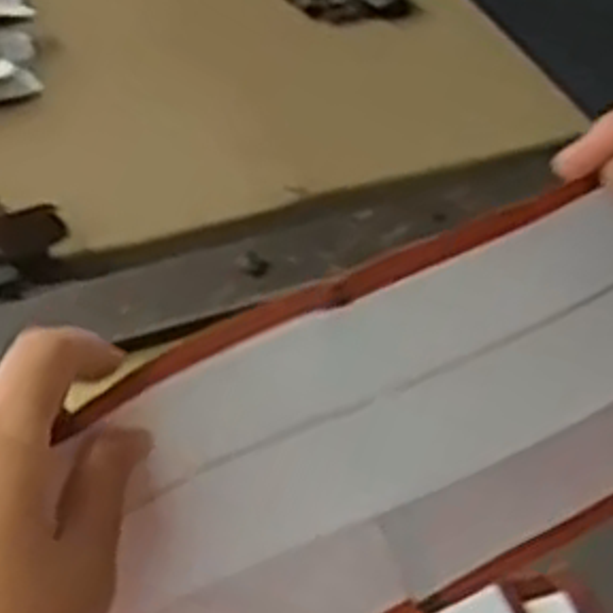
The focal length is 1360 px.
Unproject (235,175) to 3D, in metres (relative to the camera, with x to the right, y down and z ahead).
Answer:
(-0.050, -0.091, 0.943)

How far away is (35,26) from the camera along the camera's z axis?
1.045 metres

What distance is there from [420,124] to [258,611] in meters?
0.562

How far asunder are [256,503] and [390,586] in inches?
2.20

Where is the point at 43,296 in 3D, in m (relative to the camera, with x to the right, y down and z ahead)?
(-0.111, -0.004, 0.569)

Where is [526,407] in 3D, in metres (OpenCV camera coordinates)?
(0.067, 0.031, 0.419)

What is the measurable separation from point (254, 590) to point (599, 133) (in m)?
0.169

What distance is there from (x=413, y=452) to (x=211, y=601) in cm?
7.6

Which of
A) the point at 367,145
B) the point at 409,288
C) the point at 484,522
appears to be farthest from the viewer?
the point at 367,145

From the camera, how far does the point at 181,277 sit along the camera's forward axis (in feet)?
1.908

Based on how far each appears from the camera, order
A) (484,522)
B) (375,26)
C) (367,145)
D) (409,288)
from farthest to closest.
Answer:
(375,26) → (367,145) → (484,522) → (409,288)

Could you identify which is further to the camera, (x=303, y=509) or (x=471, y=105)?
(x=471, y=105)

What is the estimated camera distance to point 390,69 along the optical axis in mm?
988

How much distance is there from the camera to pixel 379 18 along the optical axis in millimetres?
1059

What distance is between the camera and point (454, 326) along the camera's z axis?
39.8 centimetres

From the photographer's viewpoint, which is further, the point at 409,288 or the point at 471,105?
the point at 471,105

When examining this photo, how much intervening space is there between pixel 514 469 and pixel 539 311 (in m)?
0.055

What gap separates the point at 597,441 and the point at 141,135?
60.1cm

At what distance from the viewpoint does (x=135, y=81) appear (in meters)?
1.016

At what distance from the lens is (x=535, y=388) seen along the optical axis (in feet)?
1.367

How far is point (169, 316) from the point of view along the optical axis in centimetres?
57.6

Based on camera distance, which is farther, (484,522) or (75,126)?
(75,126)

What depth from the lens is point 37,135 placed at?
96.8 centimetres
